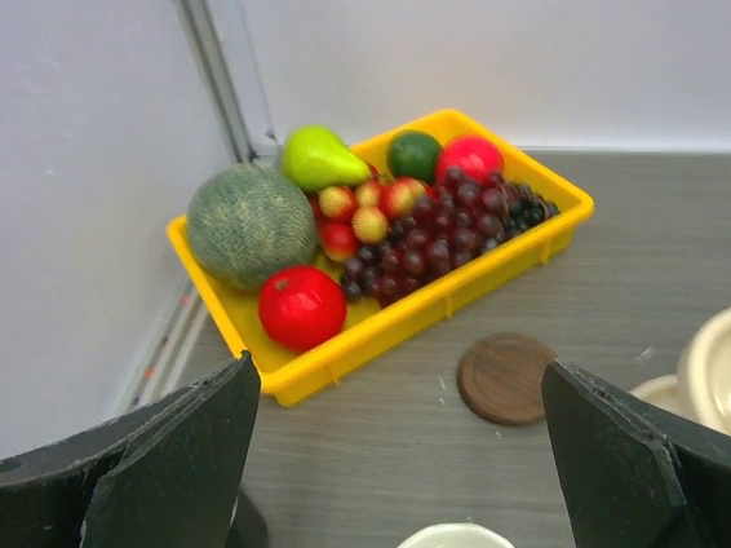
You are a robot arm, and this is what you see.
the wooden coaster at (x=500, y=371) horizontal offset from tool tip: 7.8 cm right
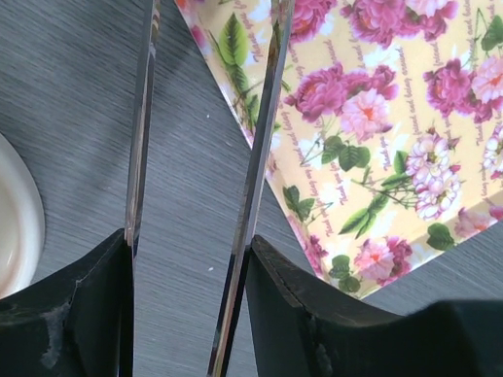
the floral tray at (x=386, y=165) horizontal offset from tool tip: 12.9 cm right
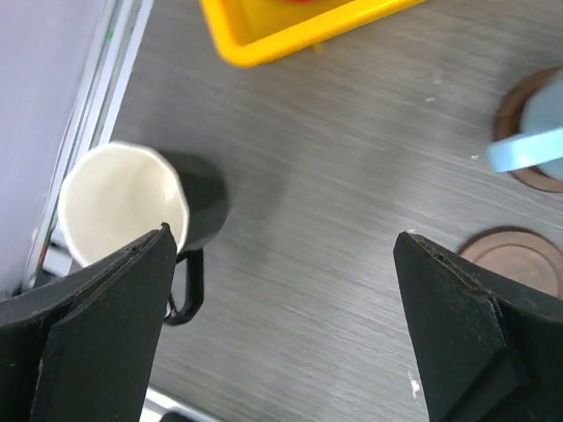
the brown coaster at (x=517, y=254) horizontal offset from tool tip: 16.9 cm right
